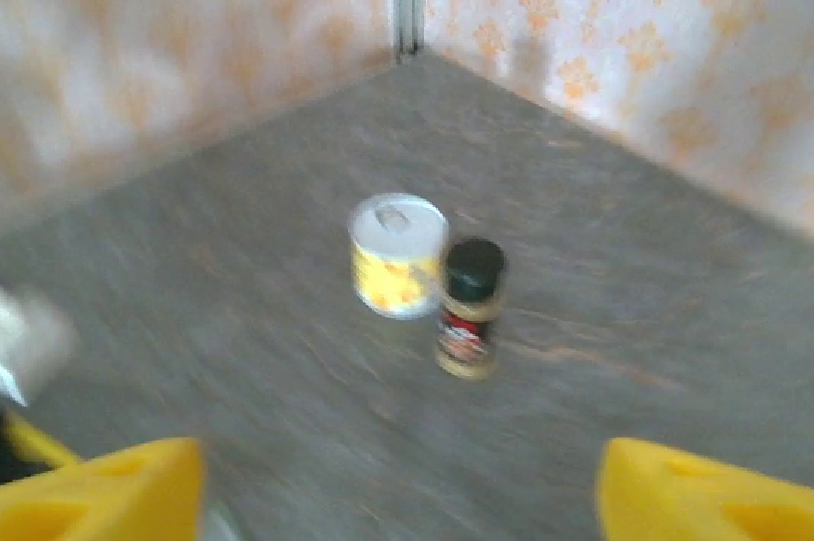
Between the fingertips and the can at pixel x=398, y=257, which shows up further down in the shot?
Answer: The fingertips.
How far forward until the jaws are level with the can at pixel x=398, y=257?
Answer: 0.315 m.
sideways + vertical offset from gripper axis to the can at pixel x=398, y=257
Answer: Left 0.003 m / down 0.122 m.
